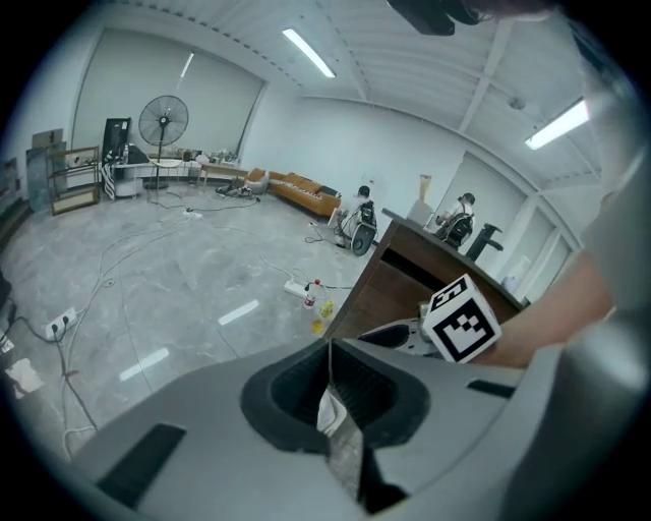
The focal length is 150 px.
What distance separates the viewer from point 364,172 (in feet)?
9.35

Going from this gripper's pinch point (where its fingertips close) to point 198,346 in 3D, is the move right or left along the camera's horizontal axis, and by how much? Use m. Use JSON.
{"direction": "left", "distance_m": 0.593}

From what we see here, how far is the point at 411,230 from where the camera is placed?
26.8 centimetres

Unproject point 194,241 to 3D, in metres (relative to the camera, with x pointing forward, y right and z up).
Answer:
(1.064, -1.128, 0.163)

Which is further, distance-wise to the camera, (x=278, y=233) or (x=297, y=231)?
(x=297, y=231)

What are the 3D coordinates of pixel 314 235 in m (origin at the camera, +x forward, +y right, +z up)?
(2.235, -0.182, 0.371)

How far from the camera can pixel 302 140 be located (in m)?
3.20

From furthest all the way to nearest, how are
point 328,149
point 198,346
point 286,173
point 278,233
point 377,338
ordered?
point 286,173 → point 328,149 → point 278,233 → point 198,346 → point 377,338

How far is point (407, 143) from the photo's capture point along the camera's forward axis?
231.5cm

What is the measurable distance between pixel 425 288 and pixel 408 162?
10.416 feet

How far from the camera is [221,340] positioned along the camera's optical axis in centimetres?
60.3

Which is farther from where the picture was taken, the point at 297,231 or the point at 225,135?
the point at 225,135

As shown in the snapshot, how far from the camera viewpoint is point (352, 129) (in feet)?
8.73

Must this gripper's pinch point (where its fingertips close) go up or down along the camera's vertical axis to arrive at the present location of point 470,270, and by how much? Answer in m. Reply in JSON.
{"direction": "up", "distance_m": 0.035}

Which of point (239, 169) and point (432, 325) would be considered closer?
point (432, 325)

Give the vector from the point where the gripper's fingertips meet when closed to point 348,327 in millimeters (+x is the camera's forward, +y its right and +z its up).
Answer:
(300, 52, -134)

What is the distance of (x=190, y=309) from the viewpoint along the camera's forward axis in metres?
0.64

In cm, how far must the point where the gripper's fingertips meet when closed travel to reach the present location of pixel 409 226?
24.1

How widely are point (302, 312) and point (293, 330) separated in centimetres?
15.1

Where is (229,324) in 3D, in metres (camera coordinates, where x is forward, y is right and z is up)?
(0.691, -0.512, -0.333)

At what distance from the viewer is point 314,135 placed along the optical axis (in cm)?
303.8

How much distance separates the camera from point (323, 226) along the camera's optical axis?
2808 millimetres

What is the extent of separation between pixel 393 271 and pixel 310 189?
129.86 inches

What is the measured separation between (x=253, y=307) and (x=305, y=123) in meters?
4.27

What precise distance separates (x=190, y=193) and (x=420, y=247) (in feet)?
9.67

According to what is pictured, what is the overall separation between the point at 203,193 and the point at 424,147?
398.7cm

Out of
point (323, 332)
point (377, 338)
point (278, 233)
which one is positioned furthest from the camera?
point (278, 233)
